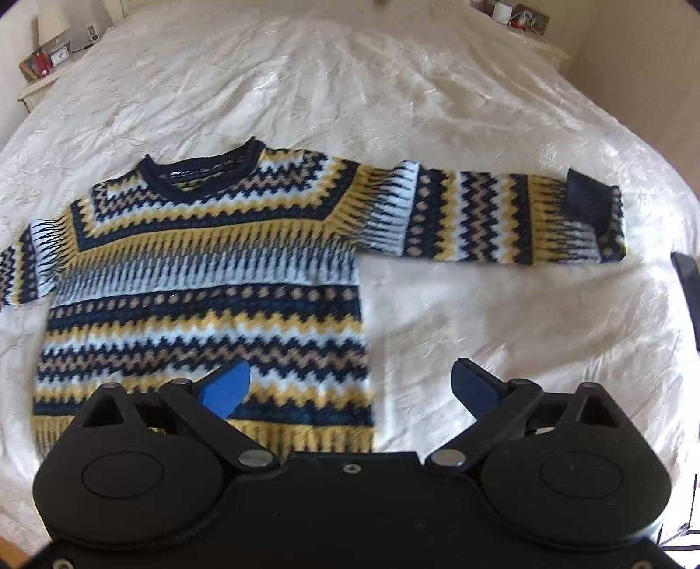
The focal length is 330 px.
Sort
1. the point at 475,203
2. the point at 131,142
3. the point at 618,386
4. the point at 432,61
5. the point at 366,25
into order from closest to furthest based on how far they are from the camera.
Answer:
1. the point at 618,386
2. the point at 475,203
3. the point at 131,142
4. the point at 432,61
5. the point at 366,25

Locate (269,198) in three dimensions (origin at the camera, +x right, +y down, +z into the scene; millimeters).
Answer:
(-103, -107, 374)

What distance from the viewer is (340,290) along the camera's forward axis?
31.9 cm

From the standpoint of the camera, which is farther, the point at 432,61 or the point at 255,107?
the point at 432,61

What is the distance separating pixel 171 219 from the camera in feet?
1.146

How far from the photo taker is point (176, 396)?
0.077 m

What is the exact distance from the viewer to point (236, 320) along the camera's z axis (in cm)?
29.5

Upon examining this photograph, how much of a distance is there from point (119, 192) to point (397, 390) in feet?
1.460

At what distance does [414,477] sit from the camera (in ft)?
0.170

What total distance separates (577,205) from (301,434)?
14.91 inches

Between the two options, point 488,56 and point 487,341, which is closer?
point 487,341

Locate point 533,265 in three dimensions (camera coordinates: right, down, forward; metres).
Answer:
(0.194, -0.023, 0.316)

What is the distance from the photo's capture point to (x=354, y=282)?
1.062ft

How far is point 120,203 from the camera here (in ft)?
1.154

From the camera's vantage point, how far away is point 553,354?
26.3 centimetres

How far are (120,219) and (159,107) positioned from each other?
29.0 cm

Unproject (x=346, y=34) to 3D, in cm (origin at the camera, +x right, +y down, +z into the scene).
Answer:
(-2.4, -67.1, 67.7)

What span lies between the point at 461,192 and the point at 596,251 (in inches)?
6.96

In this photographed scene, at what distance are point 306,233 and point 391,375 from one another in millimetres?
174

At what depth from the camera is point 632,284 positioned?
0.263 m

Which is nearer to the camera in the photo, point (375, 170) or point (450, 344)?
point (450, 344)

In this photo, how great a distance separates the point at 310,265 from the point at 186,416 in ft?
0.883

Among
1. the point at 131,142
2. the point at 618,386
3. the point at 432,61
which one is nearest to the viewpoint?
the point at 618,386
